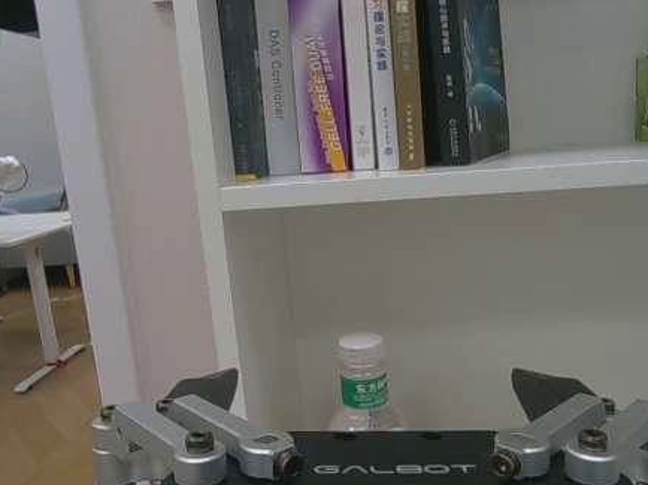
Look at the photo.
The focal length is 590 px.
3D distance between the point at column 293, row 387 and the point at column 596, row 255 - 38.4 centimetres
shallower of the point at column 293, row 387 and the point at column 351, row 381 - The point at column 351, row 381
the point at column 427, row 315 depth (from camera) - 69.8 centimetres
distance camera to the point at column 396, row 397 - 67.3 centimetres
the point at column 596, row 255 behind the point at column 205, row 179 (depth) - 24.3 centimetres
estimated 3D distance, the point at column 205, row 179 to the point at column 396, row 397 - 37.7 centimetres
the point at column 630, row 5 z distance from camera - 60.5 centimetres
